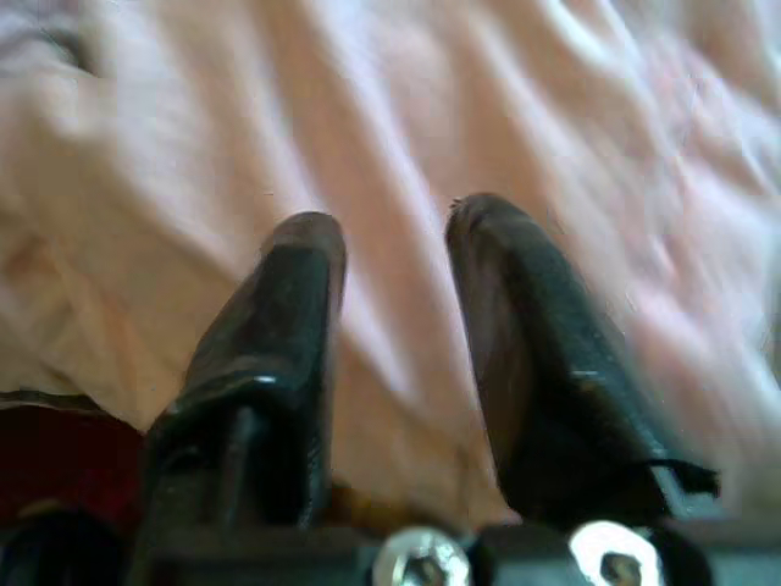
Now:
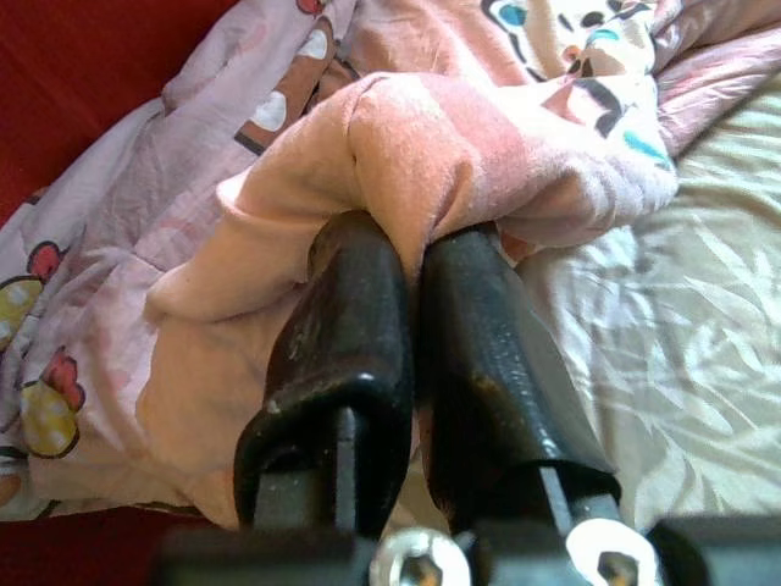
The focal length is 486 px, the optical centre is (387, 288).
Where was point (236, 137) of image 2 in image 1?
out of view
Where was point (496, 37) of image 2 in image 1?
out of view
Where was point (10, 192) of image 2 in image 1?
out of view
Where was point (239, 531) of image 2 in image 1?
on the gripper
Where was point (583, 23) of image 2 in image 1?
out of view
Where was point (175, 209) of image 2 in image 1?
out of view
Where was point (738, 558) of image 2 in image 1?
on the gripper
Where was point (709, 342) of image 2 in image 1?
out of view
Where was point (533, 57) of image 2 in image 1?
out of view
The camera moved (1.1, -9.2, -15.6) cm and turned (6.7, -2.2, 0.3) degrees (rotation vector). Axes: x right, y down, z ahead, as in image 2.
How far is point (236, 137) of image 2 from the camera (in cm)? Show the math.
Match in image 1: out of view, so can't triangulate
Estimated depth ≈ 40.2 cm
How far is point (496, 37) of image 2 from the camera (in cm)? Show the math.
Match in image 1: out of view, so can't triangulate
Estimated depth ≈ 43.2 cm
